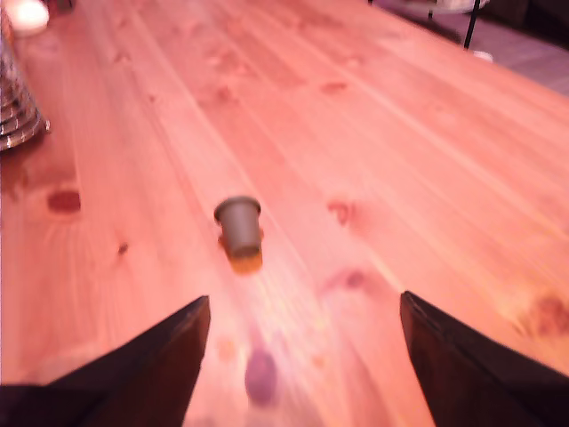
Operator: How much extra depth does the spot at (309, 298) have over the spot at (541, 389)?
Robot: Roughly 8.1 in
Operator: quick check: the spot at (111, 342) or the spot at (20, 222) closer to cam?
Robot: The spot at (111, 342)
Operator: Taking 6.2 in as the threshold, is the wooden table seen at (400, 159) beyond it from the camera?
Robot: Yes
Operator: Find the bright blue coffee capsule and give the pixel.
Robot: Not found
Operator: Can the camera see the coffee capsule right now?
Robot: Yes
